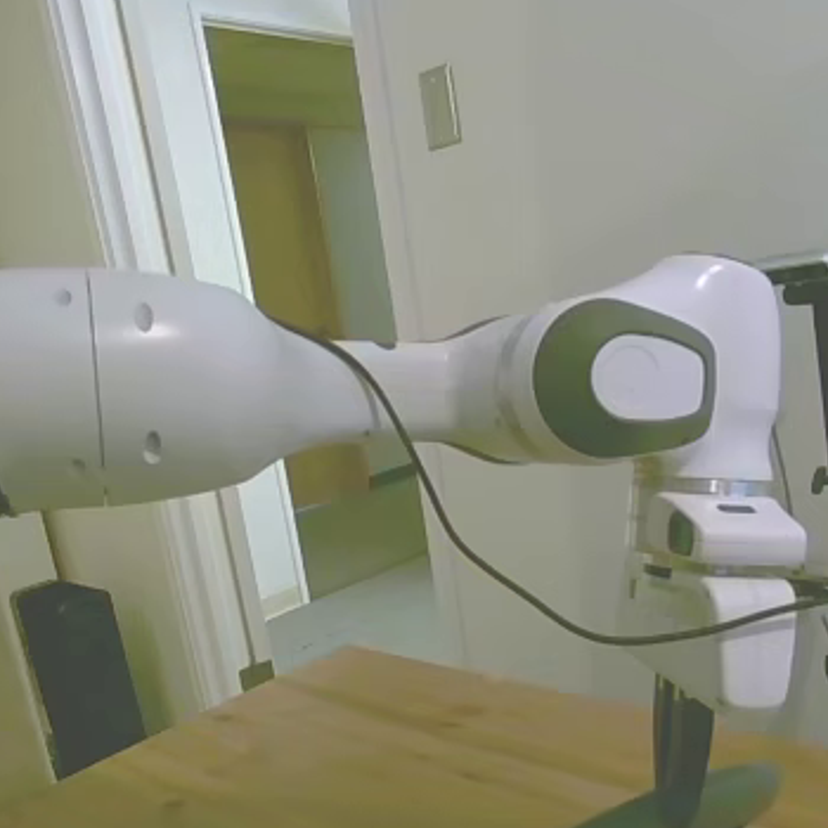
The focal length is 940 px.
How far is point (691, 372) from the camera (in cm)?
50.5
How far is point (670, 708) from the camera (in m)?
0.60
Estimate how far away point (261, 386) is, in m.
0.43
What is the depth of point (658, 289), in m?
0.52
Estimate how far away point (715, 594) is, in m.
0.49
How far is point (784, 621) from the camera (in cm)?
49.3
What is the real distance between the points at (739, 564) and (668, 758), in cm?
15.3
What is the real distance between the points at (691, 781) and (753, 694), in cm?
11.1
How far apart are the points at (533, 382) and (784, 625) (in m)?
0.18
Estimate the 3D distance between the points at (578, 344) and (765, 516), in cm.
14.4
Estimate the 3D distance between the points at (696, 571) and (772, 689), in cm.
7.4
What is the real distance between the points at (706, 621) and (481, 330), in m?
0.23
